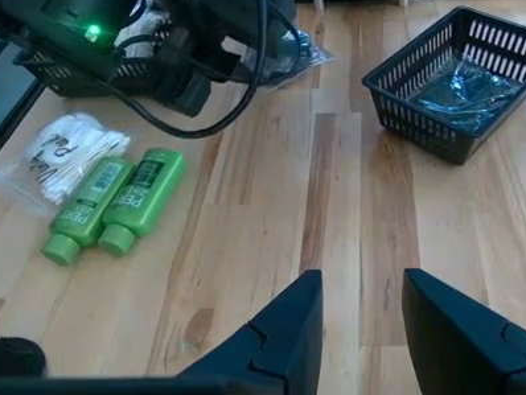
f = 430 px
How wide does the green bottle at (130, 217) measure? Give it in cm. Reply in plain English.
The green bottle at (130, 217) is roughly 3.6 cm across.
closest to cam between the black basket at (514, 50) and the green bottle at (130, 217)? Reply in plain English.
Out of the black basket at (514, 50) and the green bottle at (130, 217), closest to the camera is the green bottle.
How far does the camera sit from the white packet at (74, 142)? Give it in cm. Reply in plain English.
The camera sees the white packet at (74, 142) at a depth of 38.2 cm.
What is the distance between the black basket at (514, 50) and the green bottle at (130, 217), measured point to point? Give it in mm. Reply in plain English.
The direct distance between the black basket at (514, 50) and the green bottle at (130, 217) works out to 371 mm.
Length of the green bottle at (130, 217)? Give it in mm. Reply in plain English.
The real-world length of the green bottle at (130, 217) comes to approximately 100 mm.
